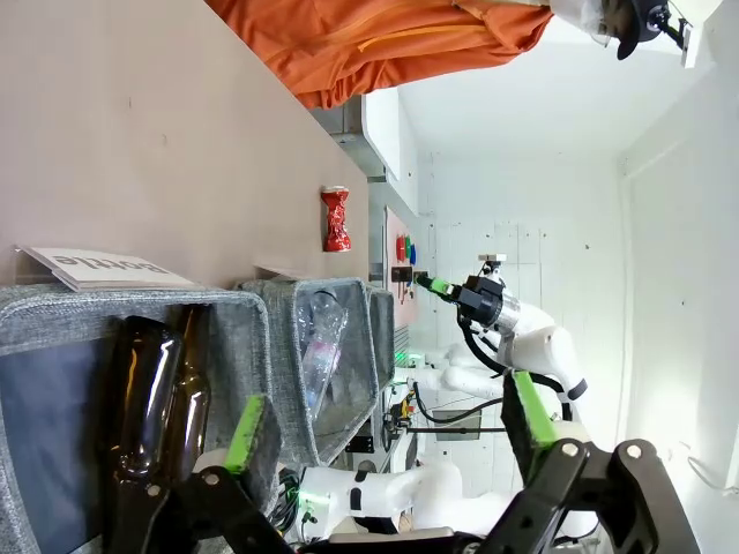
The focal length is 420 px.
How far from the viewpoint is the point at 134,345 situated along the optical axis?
27.1 centimetres

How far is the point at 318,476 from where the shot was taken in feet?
3.011

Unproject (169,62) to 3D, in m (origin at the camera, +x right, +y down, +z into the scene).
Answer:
(-0.194, -0.214, 0.333)

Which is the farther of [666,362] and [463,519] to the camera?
[666,362]

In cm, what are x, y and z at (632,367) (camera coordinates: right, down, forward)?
(219.6, 70.3, 297.9)

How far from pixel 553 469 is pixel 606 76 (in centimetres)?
260.8

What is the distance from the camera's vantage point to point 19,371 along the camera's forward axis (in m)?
0.193

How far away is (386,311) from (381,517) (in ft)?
1.666

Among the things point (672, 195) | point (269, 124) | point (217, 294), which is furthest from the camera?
point (672, 195)

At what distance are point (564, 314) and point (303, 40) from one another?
3.208m

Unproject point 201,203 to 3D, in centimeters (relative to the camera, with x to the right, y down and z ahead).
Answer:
(-17.6, -8.3, 40.8)

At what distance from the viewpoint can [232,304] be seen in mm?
365

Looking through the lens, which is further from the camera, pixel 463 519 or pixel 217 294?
pixel 463 519

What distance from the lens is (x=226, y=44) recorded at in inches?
16.88

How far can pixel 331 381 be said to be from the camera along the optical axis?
71.5 centimetres

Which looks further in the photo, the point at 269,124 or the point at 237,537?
the point at 269,124

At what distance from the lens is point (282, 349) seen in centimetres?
43.3

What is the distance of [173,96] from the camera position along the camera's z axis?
1.143ft

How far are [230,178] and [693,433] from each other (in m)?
2.831

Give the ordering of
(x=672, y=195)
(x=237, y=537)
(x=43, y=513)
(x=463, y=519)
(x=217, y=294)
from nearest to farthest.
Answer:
(x=237, y=537)
(x=43, y=513)
(x=217, y=294)
(x=463, y=519)
(x=672, y=195)

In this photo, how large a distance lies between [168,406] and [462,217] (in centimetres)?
349.0

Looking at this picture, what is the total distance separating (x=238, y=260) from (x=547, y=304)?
3.304m

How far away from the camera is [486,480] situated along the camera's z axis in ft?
10.328
